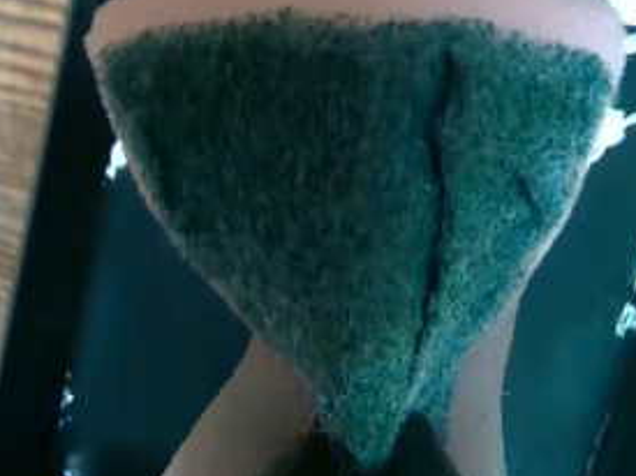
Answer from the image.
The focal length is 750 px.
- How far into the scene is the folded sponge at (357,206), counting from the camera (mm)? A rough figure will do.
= 74
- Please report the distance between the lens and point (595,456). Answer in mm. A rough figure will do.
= 241
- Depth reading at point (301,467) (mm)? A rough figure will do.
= 80
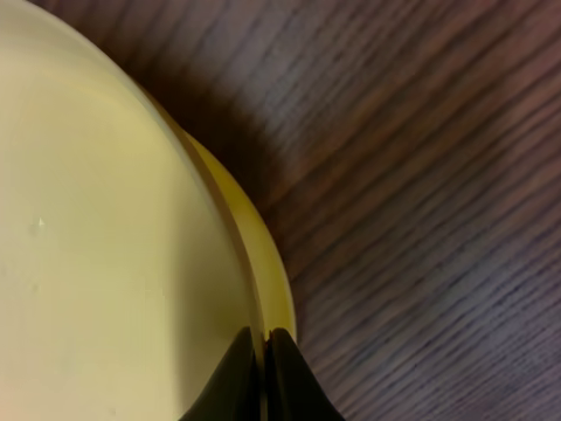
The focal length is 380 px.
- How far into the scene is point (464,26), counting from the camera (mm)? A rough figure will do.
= 123
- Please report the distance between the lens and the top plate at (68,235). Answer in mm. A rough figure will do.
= 110
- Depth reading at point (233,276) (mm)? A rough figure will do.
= 92
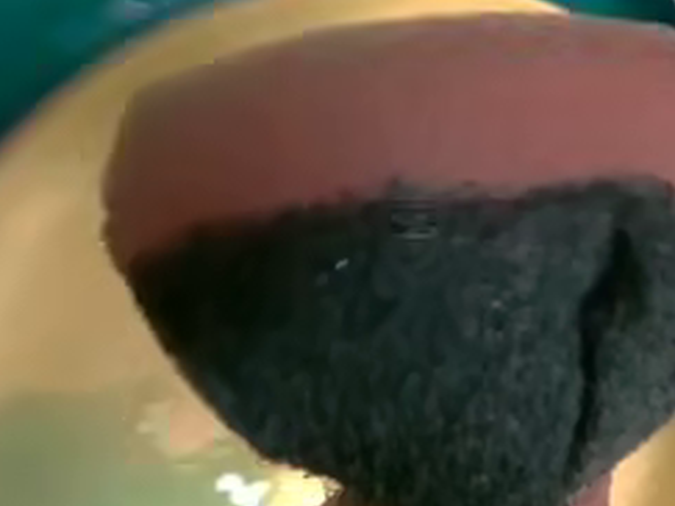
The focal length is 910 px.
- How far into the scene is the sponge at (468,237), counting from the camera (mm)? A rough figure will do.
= 62
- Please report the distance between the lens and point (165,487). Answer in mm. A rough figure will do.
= 192
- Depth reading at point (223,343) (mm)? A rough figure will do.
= 66
